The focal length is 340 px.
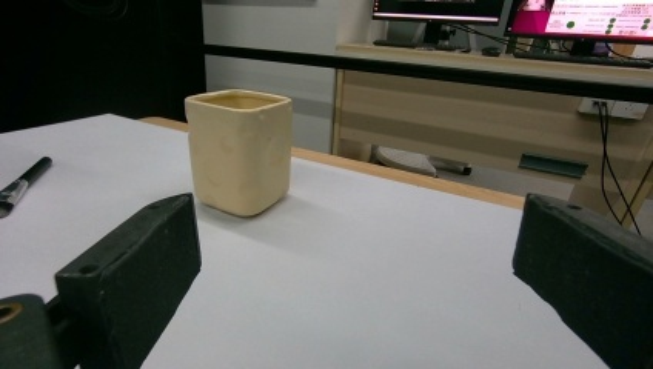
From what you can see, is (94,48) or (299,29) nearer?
(94,48)

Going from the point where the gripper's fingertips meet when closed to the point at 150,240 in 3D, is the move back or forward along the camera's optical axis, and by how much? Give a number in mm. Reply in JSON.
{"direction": "back", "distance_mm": 44}

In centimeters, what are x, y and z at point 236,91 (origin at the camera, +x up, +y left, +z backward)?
(9.9, 9.6, -35.8)

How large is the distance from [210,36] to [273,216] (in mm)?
1600

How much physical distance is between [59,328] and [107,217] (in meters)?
0.313

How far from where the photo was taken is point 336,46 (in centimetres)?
142.0

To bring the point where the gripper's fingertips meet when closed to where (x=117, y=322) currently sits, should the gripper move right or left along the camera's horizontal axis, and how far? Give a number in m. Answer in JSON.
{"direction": "left", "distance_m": 0.045}

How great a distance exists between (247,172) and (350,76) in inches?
51.18

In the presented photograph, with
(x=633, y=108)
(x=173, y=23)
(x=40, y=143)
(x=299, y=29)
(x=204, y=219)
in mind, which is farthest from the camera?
(x=299, y=29)

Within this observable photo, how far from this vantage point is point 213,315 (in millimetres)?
217

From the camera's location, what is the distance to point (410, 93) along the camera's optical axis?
1.408 m

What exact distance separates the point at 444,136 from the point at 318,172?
3.630ft

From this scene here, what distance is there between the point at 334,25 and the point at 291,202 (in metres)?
1.218

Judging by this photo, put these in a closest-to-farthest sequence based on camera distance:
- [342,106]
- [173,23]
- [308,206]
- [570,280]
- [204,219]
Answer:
[570,280], [204,219], [308,206], [173,23], [342,106]

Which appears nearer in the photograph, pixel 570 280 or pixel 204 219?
pixel 570 280

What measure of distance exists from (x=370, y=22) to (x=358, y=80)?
0.480m

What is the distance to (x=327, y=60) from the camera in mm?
1187

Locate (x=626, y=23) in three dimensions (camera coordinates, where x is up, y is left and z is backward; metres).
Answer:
(0.606, -1.131, -1.258)

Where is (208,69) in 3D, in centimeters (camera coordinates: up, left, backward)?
(60.6, 62.1, -176.8)

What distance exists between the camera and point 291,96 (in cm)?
161.7

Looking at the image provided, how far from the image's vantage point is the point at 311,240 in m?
0.303

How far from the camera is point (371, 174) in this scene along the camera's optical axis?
0.546 meters

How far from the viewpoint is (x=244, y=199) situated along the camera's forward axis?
1.039 ft

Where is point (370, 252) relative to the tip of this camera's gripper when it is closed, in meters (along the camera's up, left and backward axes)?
(-0.054, -0.030, -0.180)

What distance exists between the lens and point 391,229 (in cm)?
32.8

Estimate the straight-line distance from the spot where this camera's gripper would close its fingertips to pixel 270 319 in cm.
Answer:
14.1
